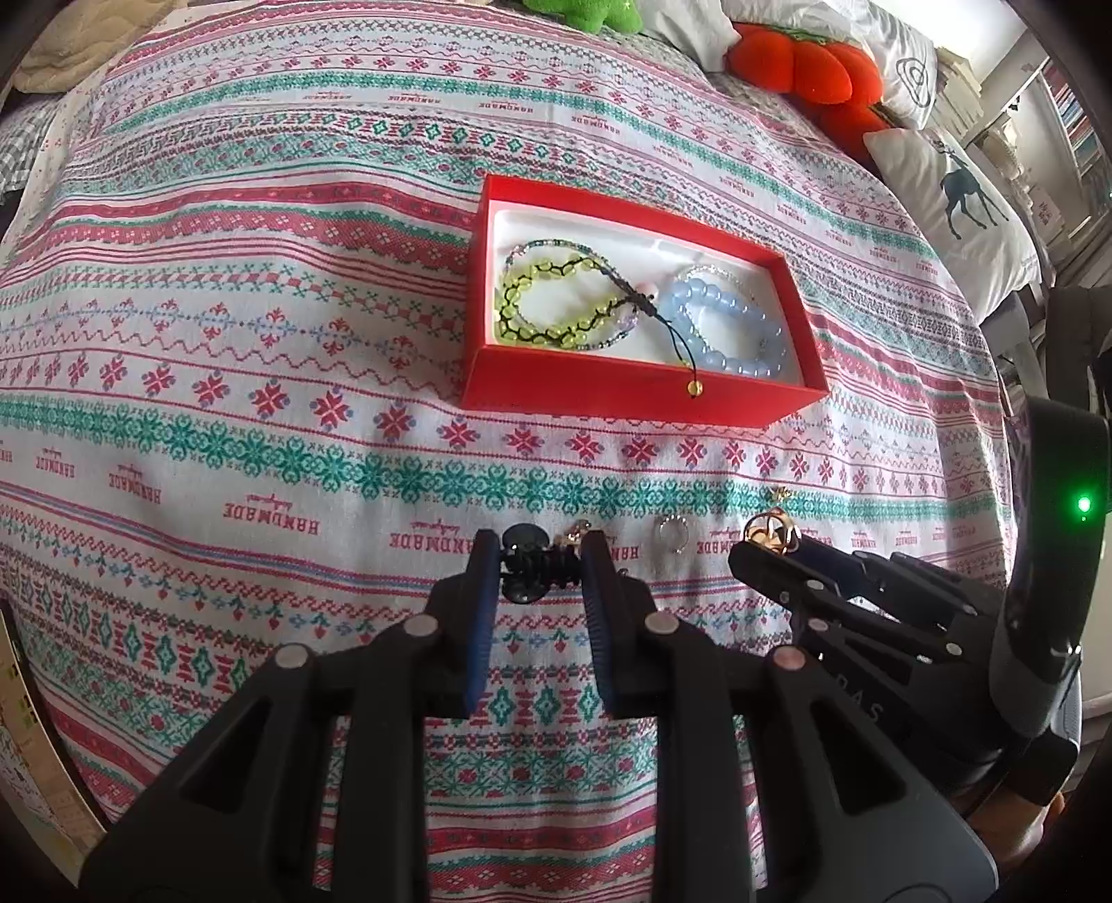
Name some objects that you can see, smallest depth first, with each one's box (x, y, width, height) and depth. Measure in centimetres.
1. red box: [461, 175, 367, 252], 16.0 cm
2. blue bead bracelet: [657, 265, 130, 114], 19.3 cm
3. silver ring: [657, 514, 32, 41], 19.7 cm

